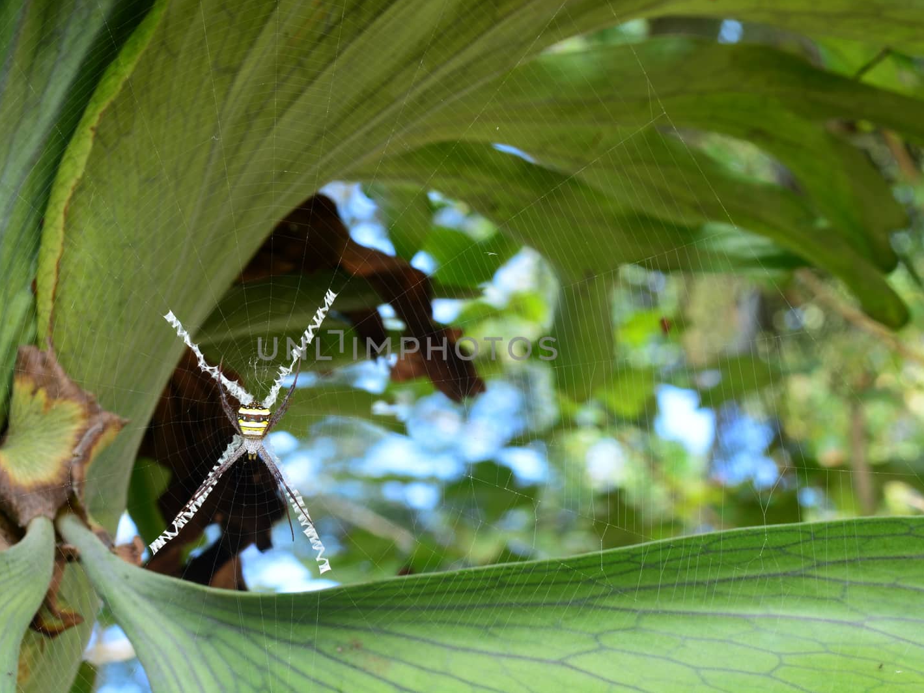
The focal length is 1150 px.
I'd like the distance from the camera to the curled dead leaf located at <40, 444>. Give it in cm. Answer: 28.4 centimeters.
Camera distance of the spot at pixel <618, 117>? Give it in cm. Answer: 41.9 centimeters.
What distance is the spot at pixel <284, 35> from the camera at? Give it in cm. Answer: 30.8 centimeters.
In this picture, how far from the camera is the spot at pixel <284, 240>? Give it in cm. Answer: 38.0 centimeters.
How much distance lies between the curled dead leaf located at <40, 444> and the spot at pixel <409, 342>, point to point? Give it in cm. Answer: 15.4 centimeters.
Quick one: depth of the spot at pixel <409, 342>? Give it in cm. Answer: 40.6 centimeters.
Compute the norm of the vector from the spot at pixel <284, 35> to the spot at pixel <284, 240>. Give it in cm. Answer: 8.6 centimeters.
